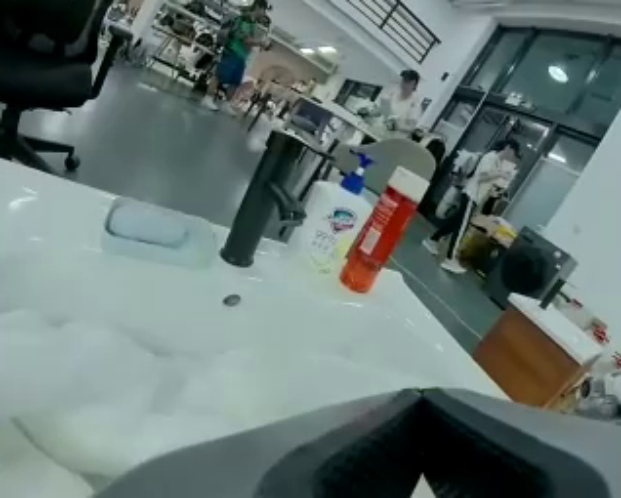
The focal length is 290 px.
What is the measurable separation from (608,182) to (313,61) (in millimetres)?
5727

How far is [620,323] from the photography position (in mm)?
1920

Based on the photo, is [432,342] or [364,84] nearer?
[432,342]

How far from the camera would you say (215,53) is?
4.816m

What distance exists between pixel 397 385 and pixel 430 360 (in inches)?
3.59

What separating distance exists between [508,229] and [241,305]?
12.849 feet

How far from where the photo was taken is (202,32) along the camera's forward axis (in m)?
4.721

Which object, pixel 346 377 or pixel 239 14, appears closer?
pixel 346 377

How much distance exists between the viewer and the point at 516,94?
12.981 ft

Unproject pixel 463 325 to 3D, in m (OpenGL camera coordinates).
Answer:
(1.014, -0.540, -1.786)

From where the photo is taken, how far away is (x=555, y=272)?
2.087 m

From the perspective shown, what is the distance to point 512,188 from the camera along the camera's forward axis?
374.7 cm

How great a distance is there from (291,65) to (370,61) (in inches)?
65.70

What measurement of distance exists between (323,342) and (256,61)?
21.041ft

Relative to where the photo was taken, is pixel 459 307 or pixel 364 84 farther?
pixel 364 84

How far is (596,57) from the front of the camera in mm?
2691

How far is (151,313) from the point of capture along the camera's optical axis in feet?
1.002

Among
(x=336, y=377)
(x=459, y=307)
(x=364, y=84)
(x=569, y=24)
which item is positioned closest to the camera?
(x=336, y=377)

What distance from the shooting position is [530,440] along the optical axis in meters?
0.053

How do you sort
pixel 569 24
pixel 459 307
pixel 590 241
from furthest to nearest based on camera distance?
pixel 569 24, pixel 590 241, pixel 459 307

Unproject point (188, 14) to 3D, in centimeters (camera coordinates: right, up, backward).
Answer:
(-238.0, 389.2, -444.4)

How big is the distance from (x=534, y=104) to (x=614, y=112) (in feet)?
4.389

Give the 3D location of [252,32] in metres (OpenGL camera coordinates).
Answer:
(-1.152, 3.457, -4.362)
